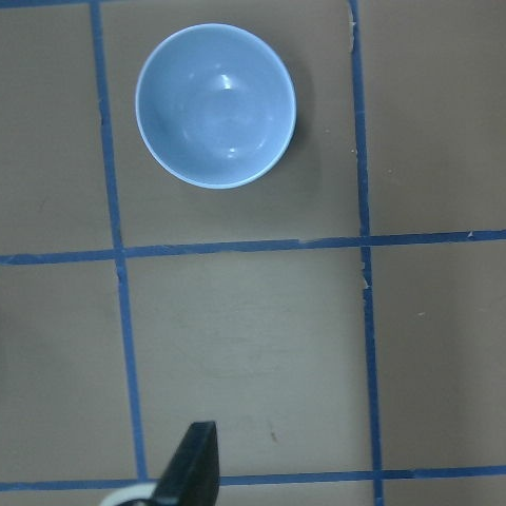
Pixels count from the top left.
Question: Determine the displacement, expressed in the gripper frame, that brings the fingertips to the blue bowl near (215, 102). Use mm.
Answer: 117 millimeters left, 164 millimeters up, 313 millimeters forward

